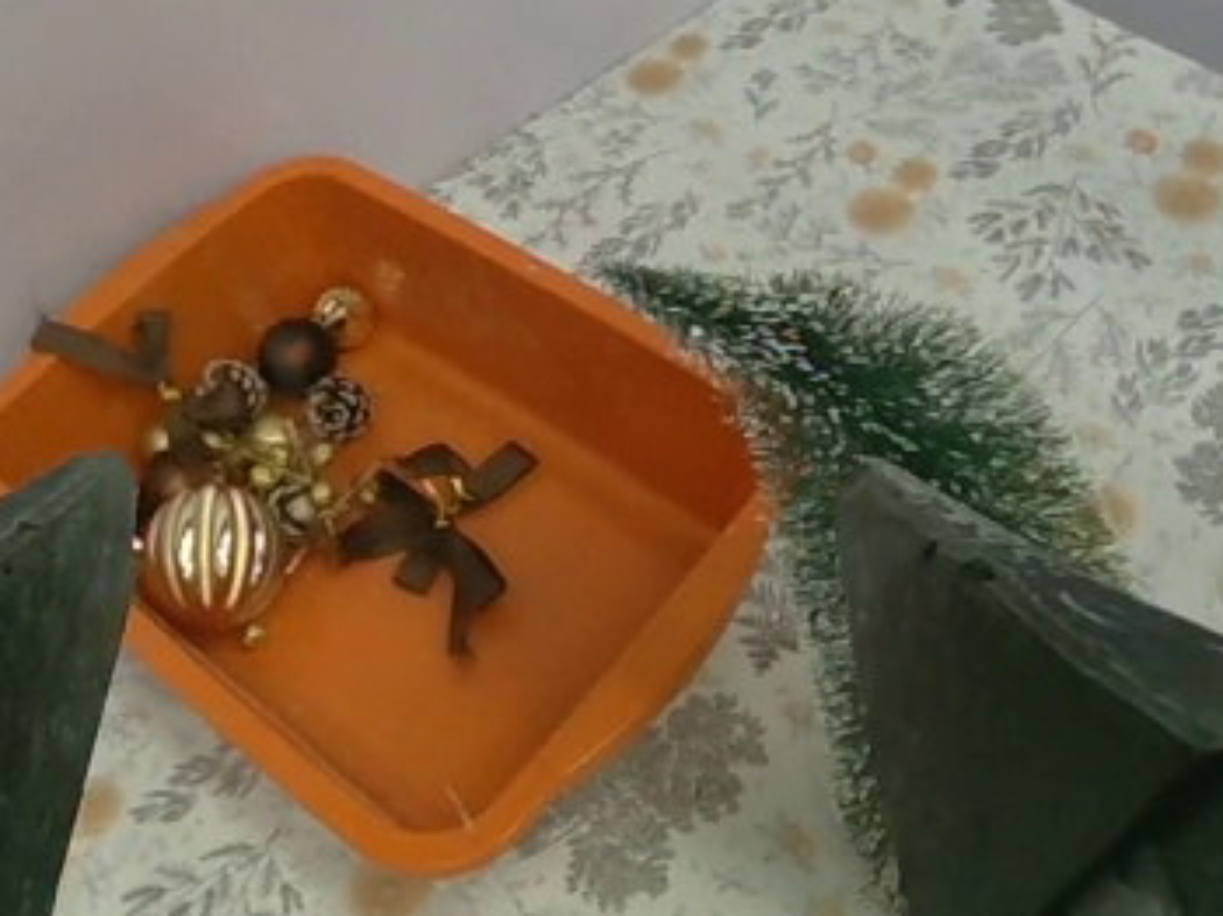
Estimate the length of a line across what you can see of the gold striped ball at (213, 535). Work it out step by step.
Physical size ≈ 7.4 cm
Endpoints: (213, 484), (213, 631)
Size in the image = 631 - 484 = 147 px
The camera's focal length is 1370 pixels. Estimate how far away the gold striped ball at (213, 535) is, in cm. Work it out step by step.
Distance from the camera = focal length · physical size / size in the image = 1370 · 7.4 / 147 = 69.0 cm
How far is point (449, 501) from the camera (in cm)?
73.9
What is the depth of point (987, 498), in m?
0.372
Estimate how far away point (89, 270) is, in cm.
79.5
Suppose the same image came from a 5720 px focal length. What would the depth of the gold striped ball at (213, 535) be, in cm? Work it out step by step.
Distance from the camera = focal length · physical size / size in the image = 5720 · 7.4 / 147 = 287.9 cm
